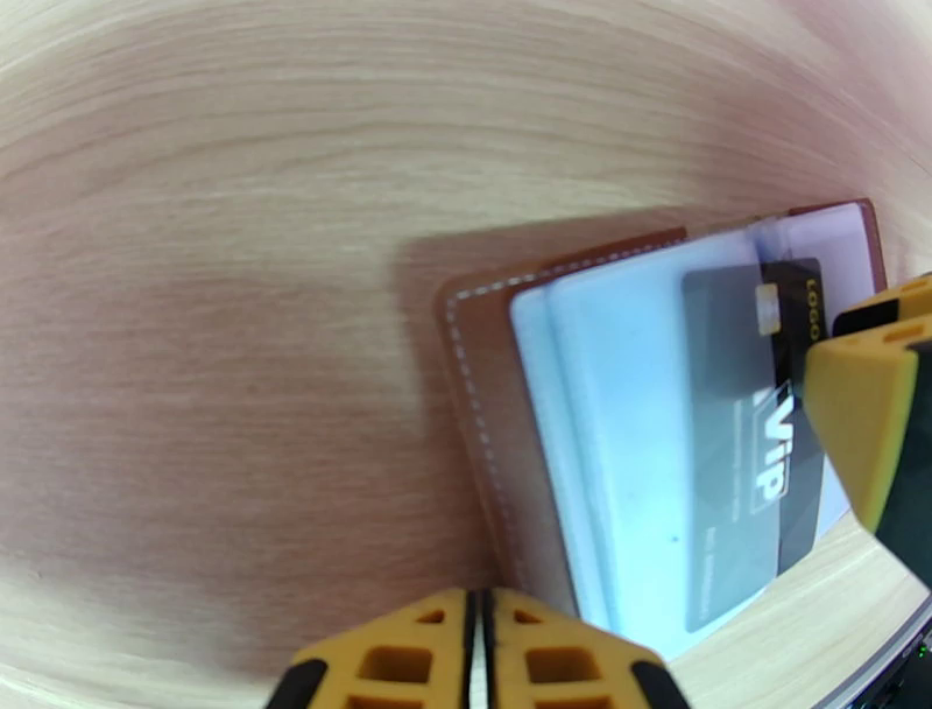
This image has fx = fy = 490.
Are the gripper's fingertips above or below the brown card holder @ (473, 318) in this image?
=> Below.
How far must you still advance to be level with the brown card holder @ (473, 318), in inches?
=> 1 inch.
